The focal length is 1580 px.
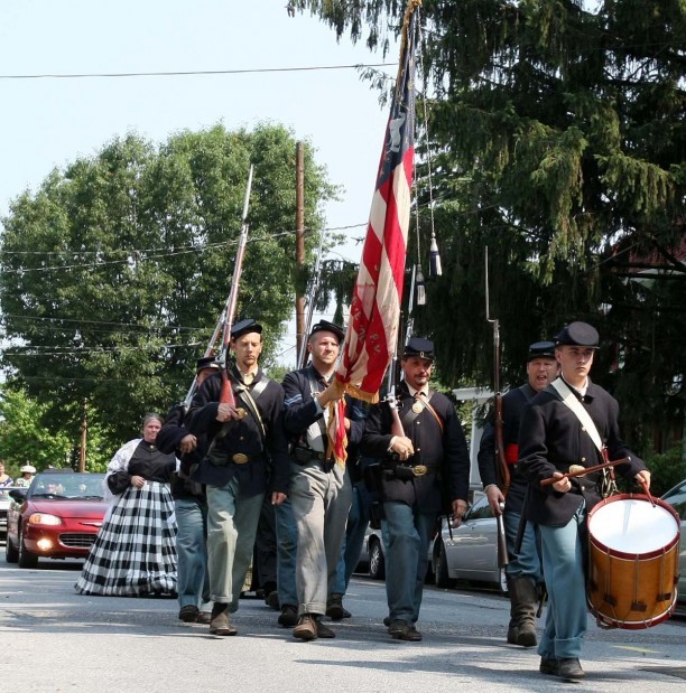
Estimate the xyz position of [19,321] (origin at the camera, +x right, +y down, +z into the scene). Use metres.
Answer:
(-11.15, -0.85, 54.56)

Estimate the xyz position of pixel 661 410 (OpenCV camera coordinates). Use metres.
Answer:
(4.43, 0.89, 22.00)

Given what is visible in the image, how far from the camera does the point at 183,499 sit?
11797 mm

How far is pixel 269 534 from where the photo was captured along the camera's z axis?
42.7 feet

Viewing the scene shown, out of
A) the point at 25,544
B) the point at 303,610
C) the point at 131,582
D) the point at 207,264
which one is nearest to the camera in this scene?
the point at 303,610

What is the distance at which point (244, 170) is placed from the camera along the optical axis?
2181 inches

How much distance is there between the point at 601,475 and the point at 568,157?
11.7 meters

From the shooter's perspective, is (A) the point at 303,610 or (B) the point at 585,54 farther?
(B) the point at 585,54

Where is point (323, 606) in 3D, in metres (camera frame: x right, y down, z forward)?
(-0.12, 1.65, 10.05)

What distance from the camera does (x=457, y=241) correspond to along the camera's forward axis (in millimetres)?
22422

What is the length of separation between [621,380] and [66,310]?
3361 cm

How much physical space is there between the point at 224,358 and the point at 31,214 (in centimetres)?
4616

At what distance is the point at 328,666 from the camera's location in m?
8.67

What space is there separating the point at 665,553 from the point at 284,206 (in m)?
45.7

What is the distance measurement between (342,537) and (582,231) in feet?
36.7

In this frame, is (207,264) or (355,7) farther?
(207,264)

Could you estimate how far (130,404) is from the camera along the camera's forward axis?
172 ft

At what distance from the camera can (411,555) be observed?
33.9 feet

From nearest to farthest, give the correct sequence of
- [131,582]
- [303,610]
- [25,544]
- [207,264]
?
[303,610] → [131,582] → [25,544] → [207,264]

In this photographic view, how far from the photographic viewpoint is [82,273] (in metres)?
52.2

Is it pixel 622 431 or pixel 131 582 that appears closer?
pixel 131 582

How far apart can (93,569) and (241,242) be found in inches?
164

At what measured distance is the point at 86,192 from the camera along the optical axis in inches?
2112
